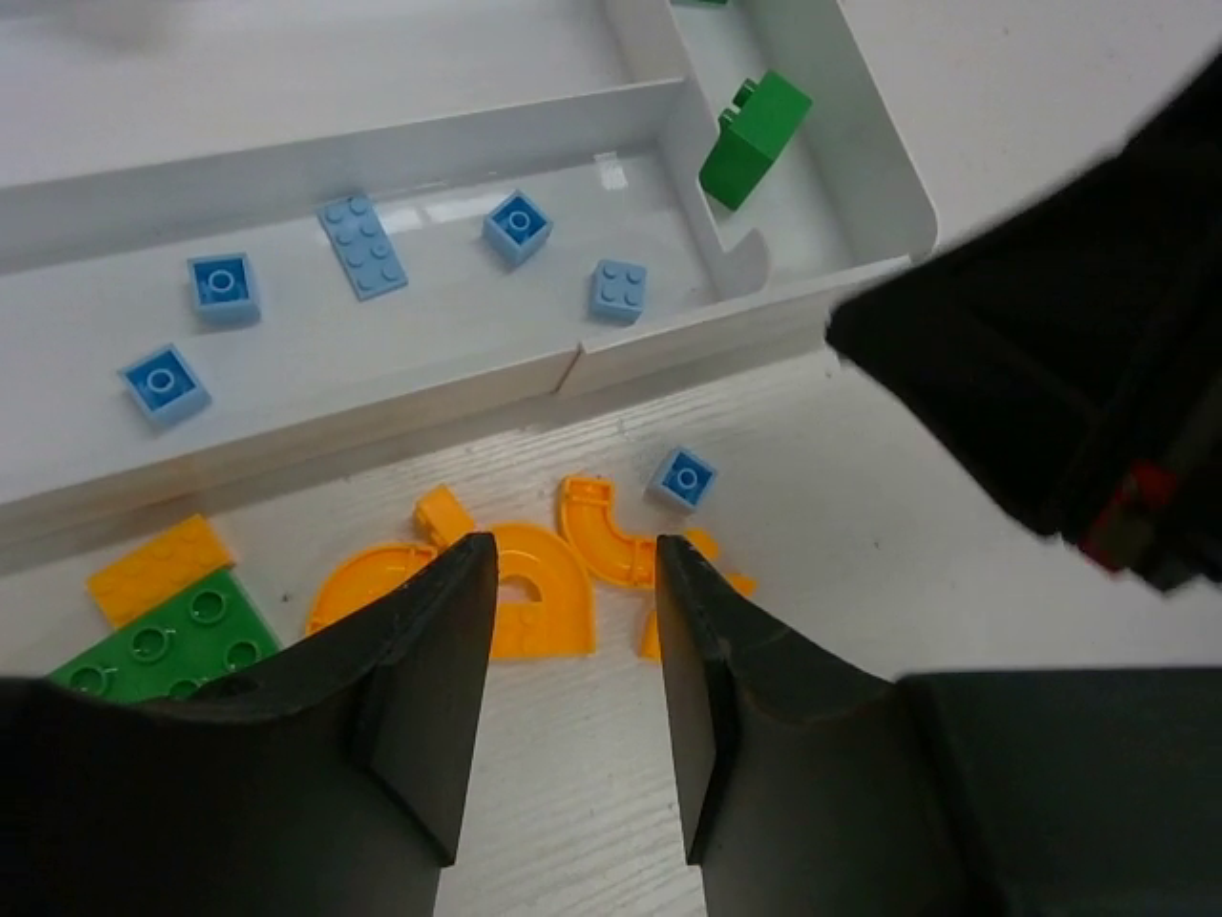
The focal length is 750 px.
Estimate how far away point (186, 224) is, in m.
0.218
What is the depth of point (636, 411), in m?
0.251
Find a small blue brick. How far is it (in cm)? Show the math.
Location: (363, 247)
Endpoints: (341, 202), (385, 293)
Size in the image = √((385 - 341)² + (293 - 202)²) = 101 px
True size ≈ 3.2 cm
Distance = focal length × true size / size in the image = 750 × 3.2 / 101 = 23.8 cm
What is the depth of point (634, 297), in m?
0.241
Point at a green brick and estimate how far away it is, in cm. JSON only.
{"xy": [205, 635], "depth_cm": 19.5}
